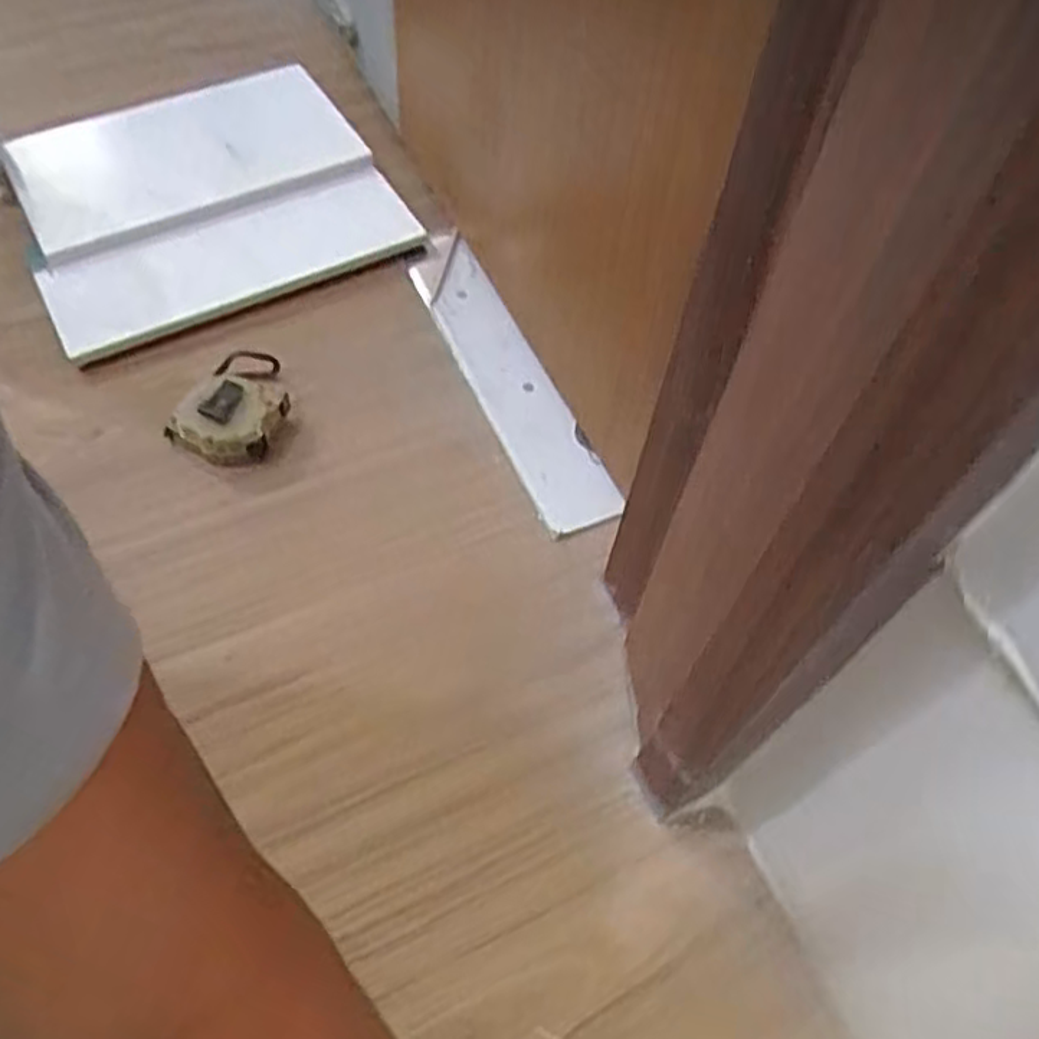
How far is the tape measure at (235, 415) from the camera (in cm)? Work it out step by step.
Opposite edges: (267, 353), (204, 460)
Actual span ≈ 8.9 cm
Span in the image = sqrt((267 - 204)^2 + (460 - 353)^2) = 124 px
Focal length ≈ 890 px
Distance from the camera = focal length * actual span / span in the image = 890 * 8.9 / 124 = 63.9 cm
